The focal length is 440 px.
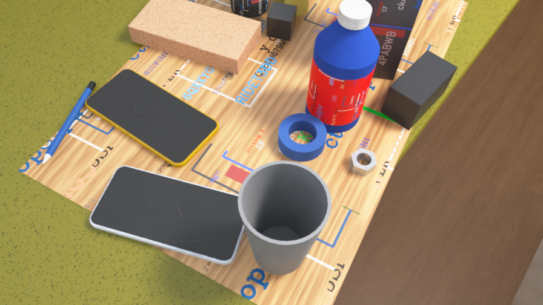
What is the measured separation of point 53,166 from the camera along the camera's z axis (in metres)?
0.484

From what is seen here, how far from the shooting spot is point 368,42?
16.73 inches

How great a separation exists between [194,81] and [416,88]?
266mm

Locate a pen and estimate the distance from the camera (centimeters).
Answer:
[68,121], 50.8 centimeters

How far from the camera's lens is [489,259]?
114.6 centimetres

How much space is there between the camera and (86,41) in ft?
1.943

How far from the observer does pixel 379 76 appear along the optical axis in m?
0.563

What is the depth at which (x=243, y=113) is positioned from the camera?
531mm

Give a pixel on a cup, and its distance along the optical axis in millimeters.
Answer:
(283,213), 429 millimeters

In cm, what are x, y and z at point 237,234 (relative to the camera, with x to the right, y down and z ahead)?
(-3.3, 8.1, 43.7)

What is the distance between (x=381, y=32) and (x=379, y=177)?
0.543 feet

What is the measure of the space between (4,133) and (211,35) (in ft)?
0.883

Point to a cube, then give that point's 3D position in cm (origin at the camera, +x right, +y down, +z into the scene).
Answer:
(281, 20), at (1.3, -17.2, 57.6)

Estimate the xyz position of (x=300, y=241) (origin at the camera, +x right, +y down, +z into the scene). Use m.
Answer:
(0.022, 0.066, 0.331)

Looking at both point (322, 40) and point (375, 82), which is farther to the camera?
point (375, 82)

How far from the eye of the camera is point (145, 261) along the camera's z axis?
16.92 inches

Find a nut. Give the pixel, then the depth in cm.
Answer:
[365, 157], 49.3 cm

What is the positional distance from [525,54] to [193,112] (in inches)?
57.87

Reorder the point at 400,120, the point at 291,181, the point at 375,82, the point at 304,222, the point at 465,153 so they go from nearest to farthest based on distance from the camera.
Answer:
the point at 291,181 < the point at 304,222 < the point at 400,120 < the point at 375,82 < the point at 465,153

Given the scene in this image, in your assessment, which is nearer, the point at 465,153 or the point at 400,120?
the point at 400,120

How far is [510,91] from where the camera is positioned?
57.77 inches
